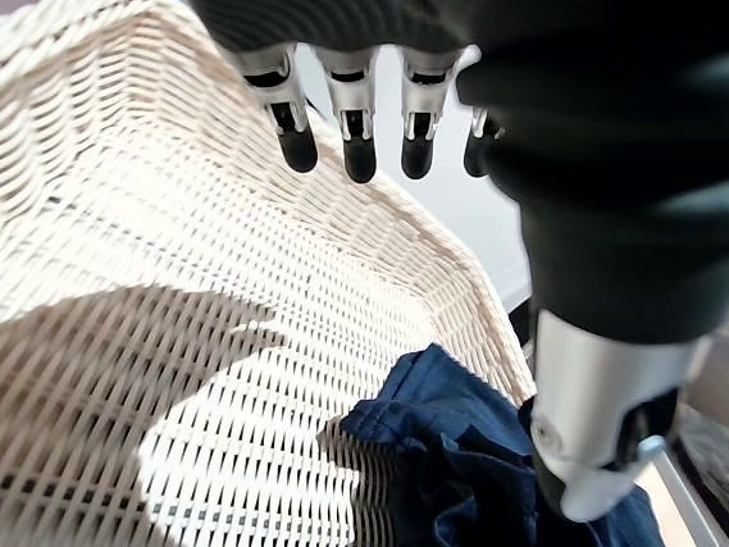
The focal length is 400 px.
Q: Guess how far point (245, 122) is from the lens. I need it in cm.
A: It's roughly 25.0 cm from the lens.
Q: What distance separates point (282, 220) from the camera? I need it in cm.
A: I'd estimate 28.4 cm.
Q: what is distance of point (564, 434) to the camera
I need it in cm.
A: It's about 7.2 cm away.
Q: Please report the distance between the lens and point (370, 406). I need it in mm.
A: It's roughly 224 mm from the lens.
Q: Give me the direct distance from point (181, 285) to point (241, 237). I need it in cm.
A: The distance is about 5.5 cm.
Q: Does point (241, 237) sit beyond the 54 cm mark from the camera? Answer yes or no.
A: no
